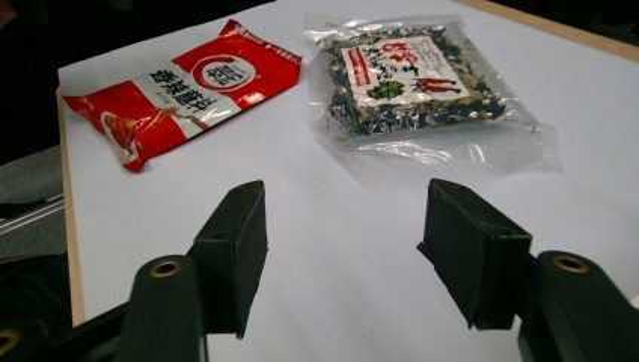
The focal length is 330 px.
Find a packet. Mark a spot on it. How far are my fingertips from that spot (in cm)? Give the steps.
Where the fingertips would meet: at (345, 200), depth ≈ 11.2 cm
Packet: at (413, 98), depth ≈ 28.4 cm
Ahead = object depth - fingertip depth = 28.4 - 11.2 = 17.2 cm
Right of the fingertips ≈ 7.3 cm
Down from the fingertips ≈ -7.8 cm
Straight-line distance = √(ahead² + right² + down²) = √(17.2² + 7.3² + (-7.8)²) = 20.2 cm
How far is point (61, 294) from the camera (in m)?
0.284
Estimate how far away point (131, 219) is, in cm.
24.6
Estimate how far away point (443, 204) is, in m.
0.089
